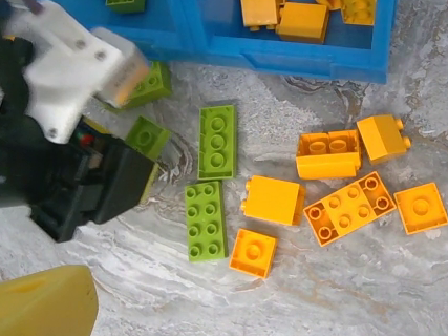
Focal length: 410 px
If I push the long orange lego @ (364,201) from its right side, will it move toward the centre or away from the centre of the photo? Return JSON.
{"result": "toward the centre"}
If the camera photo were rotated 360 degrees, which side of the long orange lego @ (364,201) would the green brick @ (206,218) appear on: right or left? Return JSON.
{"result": "left"}
